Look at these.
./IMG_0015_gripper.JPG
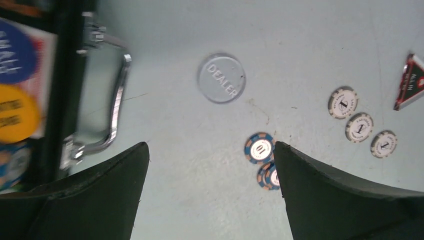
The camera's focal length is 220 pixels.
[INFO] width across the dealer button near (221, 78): 5.2 cm
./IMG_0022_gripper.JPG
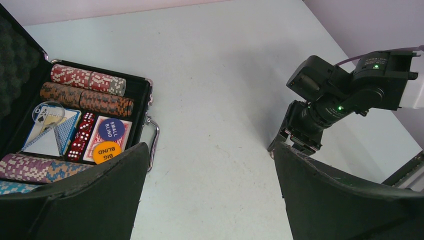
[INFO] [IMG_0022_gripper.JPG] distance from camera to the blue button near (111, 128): 41.5 cm
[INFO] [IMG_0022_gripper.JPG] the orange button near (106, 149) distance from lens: 39.7 cm
